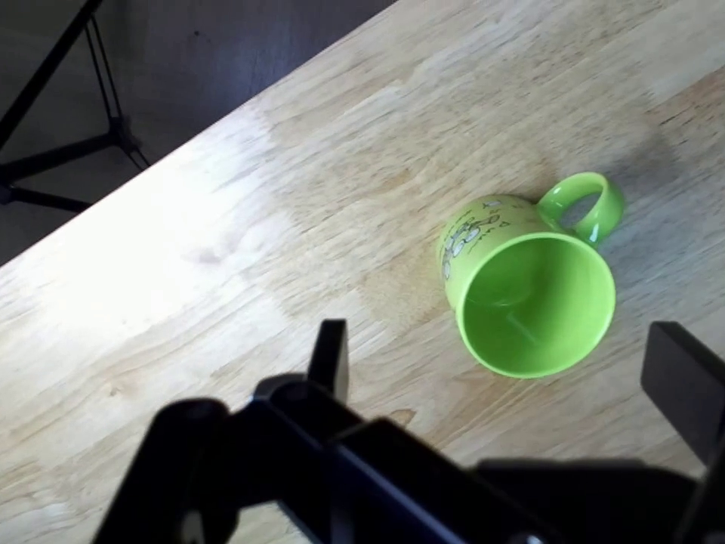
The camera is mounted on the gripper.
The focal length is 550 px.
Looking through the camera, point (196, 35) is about 974 mm away.
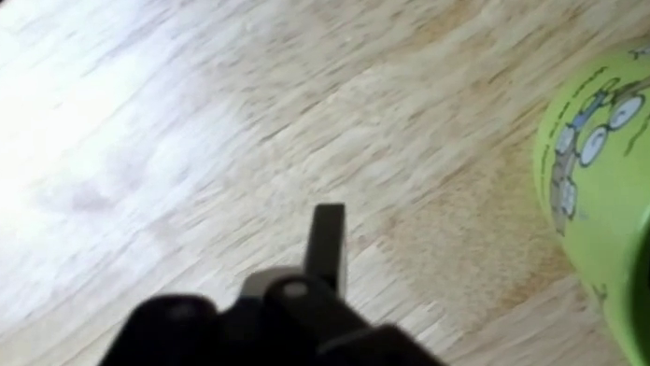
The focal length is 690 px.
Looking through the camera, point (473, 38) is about 218 mm away.
